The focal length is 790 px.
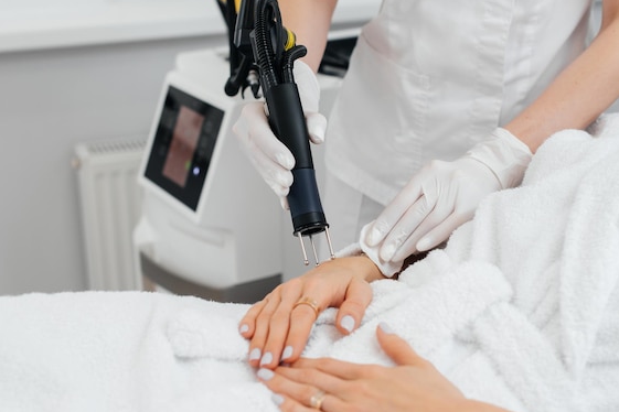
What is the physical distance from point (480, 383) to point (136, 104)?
4.87 ft

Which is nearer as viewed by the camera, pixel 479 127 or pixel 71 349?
pixel 71 349

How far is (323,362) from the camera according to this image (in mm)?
797

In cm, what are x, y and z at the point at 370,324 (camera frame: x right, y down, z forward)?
(6, 13, 84)

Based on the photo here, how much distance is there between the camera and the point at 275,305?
91 cm

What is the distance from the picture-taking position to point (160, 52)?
2.02m

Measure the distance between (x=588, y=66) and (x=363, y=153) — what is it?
0.41 m

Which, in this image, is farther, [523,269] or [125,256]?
[125,256]

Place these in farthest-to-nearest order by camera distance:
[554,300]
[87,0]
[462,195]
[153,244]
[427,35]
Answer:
[87,0] → [153,244] → [427,35] → [462,195] → [554,300]

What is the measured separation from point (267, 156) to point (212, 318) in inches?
10.2

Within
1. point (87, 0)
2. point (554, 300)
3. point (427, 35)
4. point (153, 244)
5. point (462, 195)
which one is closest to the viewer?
point (554, 300)

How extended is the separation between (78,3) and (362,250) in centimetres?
129

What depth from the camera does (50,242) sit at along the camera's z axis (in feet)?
6.82

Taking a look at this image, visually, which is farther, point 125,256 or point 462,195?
point 125,256

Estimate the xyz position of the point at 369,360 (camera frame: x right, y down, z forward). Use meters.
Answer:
(0.06, 0.16, 0.80)

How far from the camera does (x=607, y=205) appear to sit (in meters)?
0.83

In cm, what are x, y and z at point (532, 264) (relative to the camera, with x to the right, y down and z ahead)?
(24, 6, 84)

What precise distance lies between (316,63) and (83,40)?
2.66 feet

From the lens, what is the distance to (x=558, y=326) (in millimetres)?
777

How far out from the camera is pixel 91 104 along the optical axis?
1997 millimetres

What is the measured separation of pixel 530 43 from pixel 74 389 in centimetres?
85

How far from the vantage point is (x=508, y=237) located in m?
0.88

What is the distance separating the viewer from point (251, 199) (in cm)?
156
